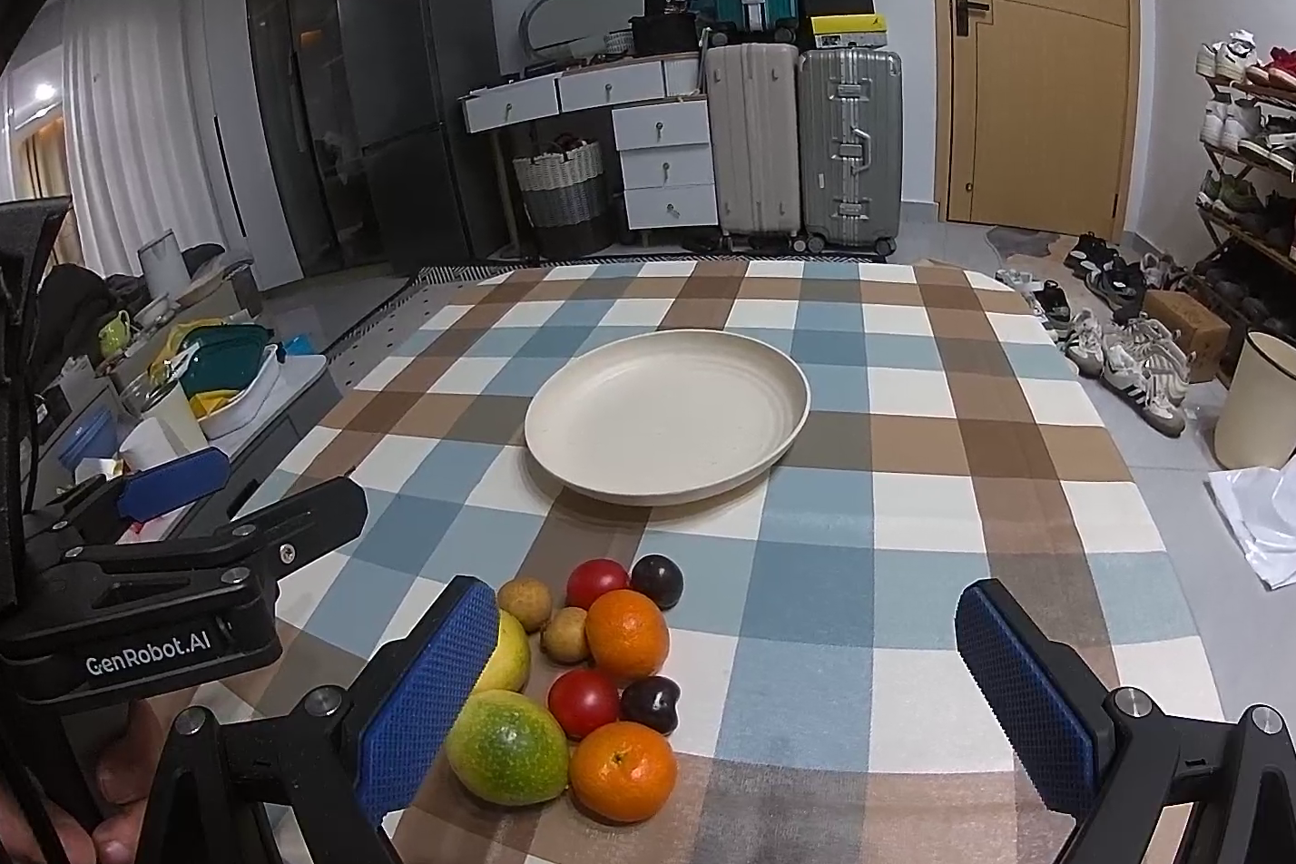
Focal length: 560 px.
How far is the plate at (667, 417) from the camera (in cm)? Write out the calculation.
Actual size ~ 19.5 cm
Opposite edges: (528, 445), (809, 389)
Apparent size = sqrt((809 - 528)**2 + (445 - 389)**2) = 287 px
Distance from the camera = focal length * actual size / apparent size = 560 * 19.5 / 287 = 38.0 cm
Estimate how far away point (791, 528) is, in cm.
31.4
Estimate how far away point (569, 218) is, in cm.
195.8
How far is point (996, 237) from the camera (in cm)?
201.0
